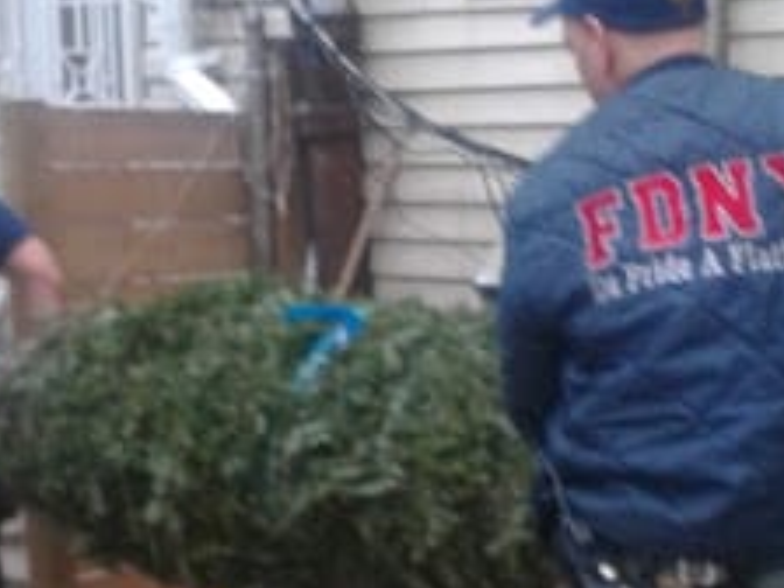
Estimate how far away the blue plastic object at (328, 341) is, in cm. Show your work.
Edges: (310, 298), (310, 380)
Physical span ≈ 20.0 cm
Span in the image = 380 - 298 = 82 px
Focal length ≈ 2050 px
Distance = focal length * physical span / span in the image = 2050 * 20.0 / 82 = 500.0 cm
